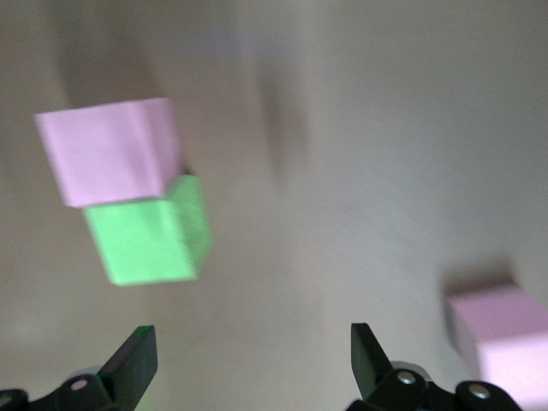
### Were the photo reflected across its vertical midline, where would the green block seen at 155,240 end up, right or left?
right

### In OpenGL-style texture coordinates with v = 0 at the bottom of the image, which has the greater v, the pink block seen at 113,153 or the green block seen at 155,240?
the pink block

### Which side of centre would the pink block seen at 113,153 appear on in a copy of this photo wrongly mirrored left-to-right once, right or left?
right

